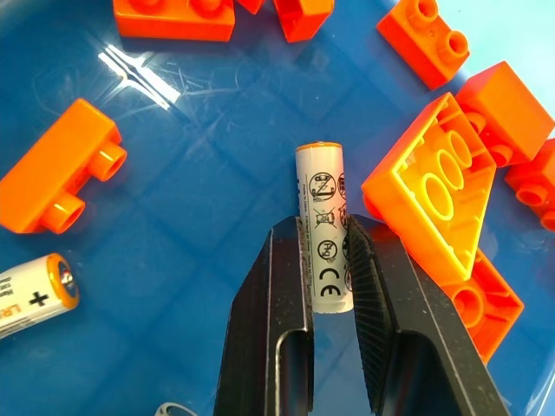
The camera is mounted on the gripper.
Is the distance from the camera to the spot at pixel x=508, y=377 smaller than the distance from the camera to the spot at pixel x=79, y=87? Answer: No.
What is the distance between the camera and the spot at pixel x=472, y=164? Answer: The depth is 12.4 cm.
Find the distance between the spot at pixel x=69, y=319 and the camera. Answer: The camera is 9.3 cm from the spot at pixel x=69, y=319.
